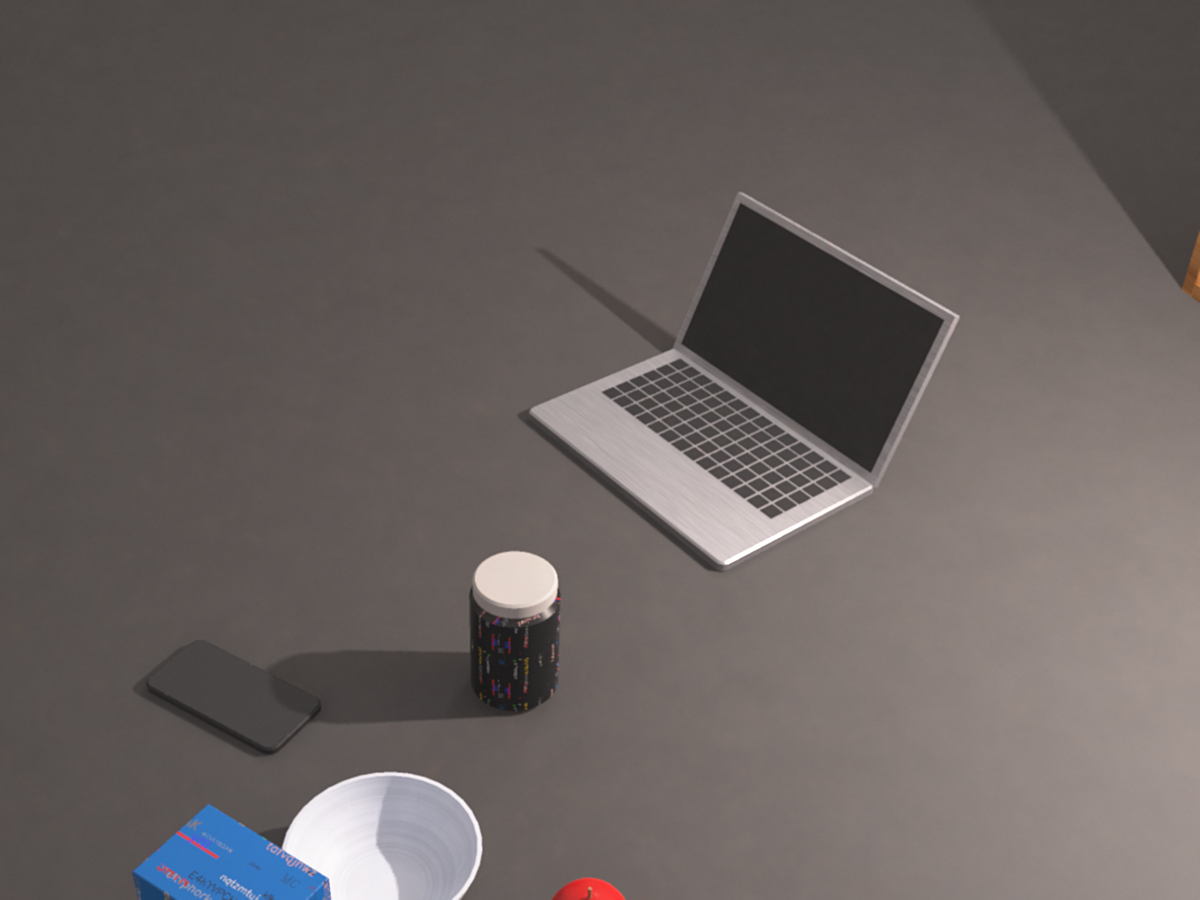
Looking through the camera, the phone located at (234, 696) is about 1.28m away.
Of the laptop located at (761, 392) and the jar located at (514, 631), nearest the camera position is the jar.
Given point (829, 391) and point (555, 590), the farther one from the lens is point (829, 391).
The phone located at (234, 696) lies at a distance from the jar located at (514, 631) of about 0.25m.
